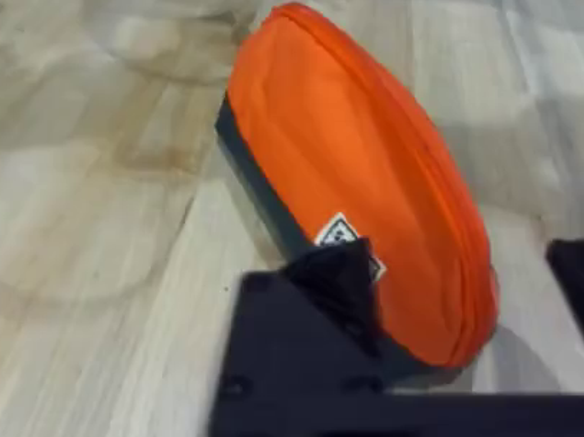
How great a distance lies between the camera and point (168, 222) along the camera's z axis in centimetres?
30.5

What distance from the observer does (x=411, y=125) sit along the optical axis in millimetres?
215

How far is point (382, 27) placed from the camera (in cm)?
44.7

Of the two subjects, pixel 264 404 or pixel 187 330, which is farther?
pixel 187 330

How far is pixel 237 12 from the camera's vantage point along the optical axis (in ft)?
1.508

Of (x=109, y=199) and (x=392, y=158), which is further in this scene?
(x=109, y=199)

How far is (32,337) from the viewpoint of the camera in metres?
0.260

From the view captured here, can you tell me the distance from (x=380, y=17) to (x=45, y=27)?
10.97 inches

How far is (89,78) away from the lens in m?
0.395

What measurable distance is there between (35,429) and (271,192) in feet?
0.492

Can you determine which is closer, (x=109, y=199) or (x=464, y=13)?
(x=109, y=199)

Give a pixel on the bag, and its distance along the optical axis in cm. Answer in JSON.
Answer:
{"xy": [346, 207], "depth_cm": 22.9}

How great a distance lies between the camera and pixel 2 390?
0.244 meters

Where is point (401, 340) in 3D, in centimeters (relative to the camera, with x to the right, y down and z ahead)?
(4.7, 5.2, 22.2)

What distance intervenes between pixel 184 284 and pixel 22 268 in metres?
0.085

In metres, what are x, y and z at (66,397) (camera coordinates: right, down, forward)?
(-0.098, 0.079, 0.241)

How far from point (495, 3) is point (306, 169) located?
35.1 centimetres

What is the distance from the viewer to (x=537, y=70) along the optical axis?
407 millimetres
